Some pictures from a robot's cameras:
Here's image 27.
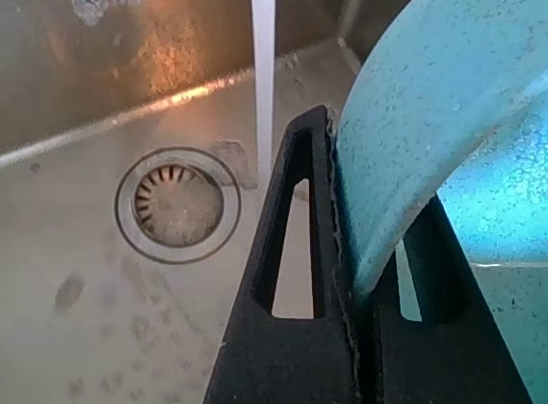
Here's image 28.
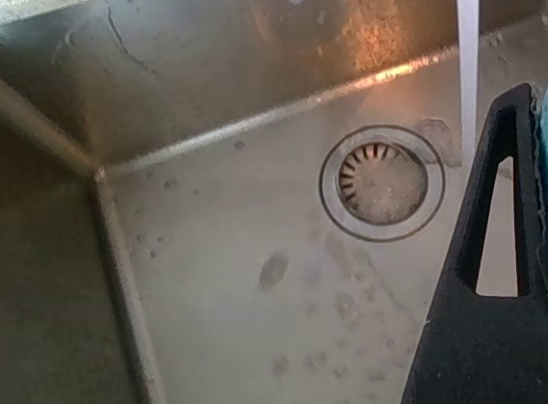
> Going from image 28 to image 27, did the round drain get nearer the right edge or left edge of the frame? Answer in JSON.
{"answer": "left edge"}
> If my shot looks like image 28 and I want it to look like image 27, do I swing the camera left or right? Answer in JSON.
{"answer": "right"}
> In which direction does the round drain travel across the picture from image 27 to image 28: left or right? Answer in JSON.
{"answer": "right"}
